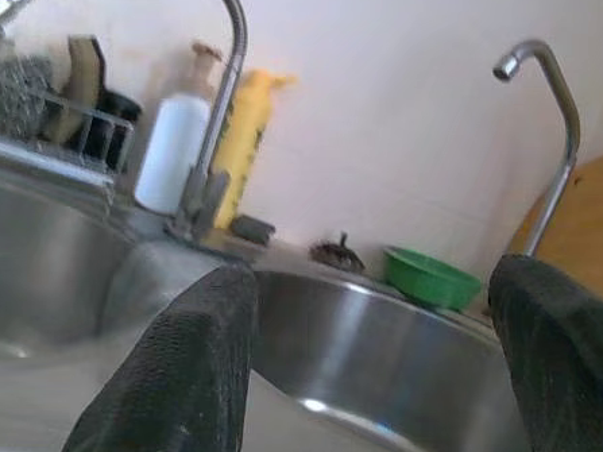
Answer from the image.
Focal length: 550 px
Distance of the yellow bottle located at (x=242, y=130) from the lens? 62.3 centimetres
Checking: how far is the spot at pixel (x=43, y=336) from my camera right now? 51.9 centimetres
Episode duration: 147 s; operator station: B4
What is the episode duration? The episode duration is 147 s.
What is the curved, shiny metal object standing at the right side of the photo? A faucet
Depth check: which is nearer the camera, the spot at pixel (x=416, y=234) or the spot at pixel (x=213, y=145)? the spot at pixel (x=213, y=145)
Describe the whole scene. The photo shows a stainless steel sink against a pale wall, seen at a tilt between two dark gripper fingers. Bottles, a green plastic bowl and other small items sit along the back edge, with a wire rack on the left. Curved metal faucets rise above the sink.
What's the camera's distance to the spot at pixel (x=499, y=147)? 78.7 centimetres
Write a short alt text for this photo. A tilted, slightly blurry view of a metal kitchen sink with items along its back edge.
